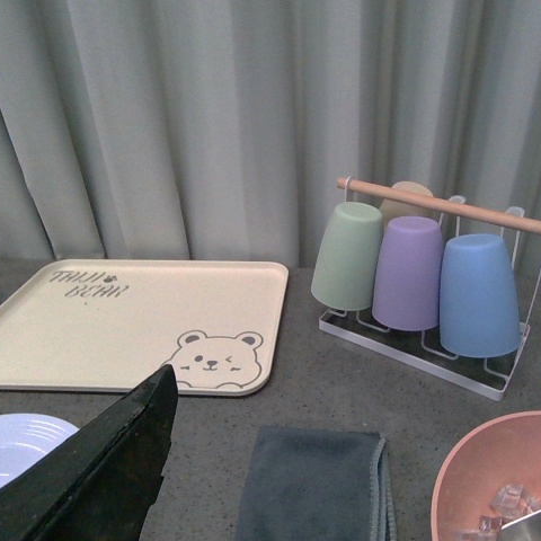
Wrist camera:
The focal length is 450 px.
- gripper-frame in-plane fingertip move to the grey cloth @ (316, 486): Left 0.9 centimeters and down 27.0 centimeters.
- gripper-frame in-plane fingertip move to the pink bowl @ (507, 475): Right 13.5 centimeters and down 22.7 centimeters.
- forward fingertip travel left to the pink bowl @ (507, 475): 13.9 centimeters.
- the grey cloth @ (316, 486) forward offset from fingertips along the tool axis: 16.0 centimeters.
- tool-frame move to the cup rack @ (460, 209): Right 14.1 centimeters, down 10.4 centimeters and forward 36.5 centimeters.
